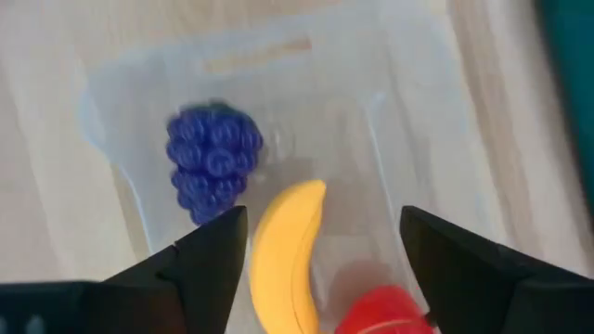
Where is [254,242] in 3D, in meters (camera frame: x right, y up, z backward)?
(-0.024, -0.038, -0.158)

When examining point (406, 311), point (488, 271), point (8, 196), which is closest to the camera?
point (488, 271)

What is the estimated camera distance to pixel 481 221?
19.4cm

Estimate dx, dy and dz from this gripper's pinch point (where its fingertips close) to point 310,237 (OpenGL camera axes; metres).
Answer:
(-0.004, -0.018, -0.053)

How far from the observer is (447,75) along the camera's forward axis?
0.194 metres

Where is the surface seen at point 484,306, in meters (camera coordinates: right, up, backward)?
(0.042, -0.031, -0.067)

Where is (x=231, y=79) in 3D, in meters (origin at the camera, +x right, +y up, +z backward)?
(-0.043, 0.057, -0.189)

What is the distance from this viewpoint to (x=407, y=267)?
192 millimetres

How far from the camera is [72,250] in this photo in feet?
0.606

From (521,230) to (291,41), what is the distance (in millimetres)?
193

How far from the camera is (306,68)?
0.625 ft

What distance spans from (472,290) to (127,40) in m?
0.218

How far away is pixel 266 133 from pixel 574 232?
213mm

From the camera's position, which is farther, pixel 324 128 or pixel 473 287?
pixel 324 128

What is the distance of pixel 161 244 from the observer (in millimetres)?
187

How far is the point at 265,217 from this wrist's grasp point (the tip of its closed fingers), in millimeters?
59

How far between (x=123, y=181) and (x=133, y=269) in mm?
145

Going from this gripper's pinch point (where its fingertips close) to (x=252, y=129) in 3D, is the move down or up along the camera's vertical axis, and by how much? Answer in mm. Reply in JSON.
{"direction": "up", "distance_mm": 39}

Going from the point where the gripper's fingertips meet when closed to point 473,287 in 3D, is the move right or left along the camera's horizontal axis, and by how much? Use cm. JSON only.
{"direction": "right", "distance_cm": 3.1}

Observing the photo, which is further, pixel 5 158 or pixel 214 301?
pixel 5 158

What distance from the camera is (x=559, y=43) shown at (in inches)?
7.41

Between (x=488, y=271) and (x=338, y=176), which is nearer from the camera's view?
(x=488, y=271)

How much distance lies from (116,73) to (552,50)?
0.280 metres

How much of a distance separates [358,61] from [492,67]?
89 mm

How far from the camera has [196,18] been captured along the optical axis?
188 millimetres

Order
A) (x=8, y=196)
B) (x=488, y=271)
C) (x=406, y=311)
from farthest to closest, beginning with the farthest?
(x=8, y=196)
(x=406, y=311)
(x=488, y=271)

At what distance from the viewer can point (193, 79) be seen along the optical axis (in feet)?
0.616
